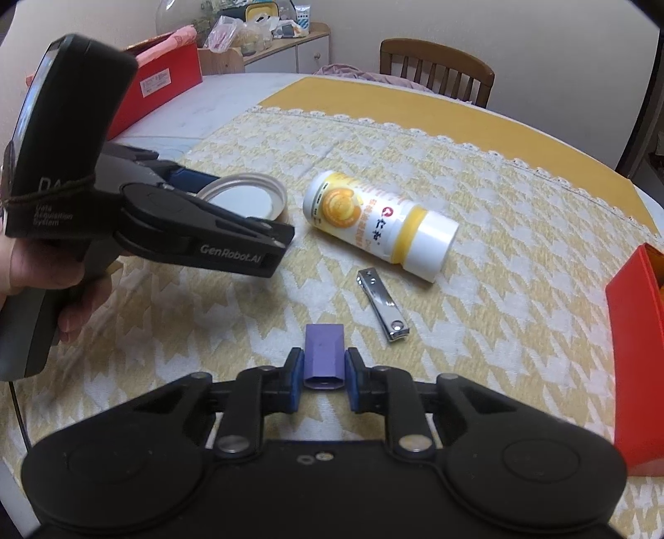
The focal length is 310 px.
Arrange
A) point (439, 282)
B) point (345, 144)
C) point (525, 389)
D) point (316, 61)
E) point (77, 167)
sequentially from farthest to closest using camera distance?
1. point (316, 61)
2. point (345, 144)
3. point (439, 282)
4. point (525, 389)
5. point (77, 167)

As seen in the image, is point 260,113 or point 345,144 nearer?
point 345,144

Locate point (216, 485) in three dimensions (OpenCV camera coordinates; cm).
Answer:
(-1.9, 3.6, 4.4)

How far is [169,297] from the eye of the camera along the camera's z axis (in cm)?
20.7

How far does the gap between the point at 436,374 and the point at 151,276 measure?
0.22 meters

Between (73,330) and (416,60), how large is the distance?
122.2 cm

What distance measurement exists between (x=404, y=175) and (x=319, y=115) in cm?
17.2

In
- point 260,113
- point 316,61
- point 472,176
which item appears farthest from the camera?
point 316,61

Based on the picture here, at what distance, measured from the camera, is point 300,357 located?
13.2 cm

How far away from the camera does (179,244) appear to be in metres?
0.12

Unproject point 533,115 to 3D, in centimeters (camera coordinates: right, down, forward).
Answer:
(79.9, -64.4, 85.2)

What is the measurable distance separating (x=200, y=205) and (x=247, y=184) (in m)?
0.10

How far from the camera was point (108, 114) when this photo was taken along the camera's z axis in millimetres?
76

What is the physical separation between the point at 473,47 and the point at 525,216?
0.98 meters

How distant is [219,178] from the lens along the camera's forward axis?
239 mm

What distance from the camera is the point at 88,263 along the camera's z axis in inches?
4.85

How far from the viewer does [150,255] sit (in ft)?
0.36

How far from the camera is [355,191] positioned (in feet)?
0.66

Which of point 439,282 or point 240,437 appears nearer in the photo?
point 240,437

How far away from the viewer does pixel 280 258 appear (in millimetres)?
161

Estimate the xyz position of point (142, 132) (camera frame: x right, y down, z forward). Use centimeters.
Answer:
(-31.0, -25.8, 41.5)

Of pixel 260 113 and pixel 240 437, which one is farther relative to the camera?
pixel 260 113

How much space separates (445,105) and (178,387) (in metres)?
0.53
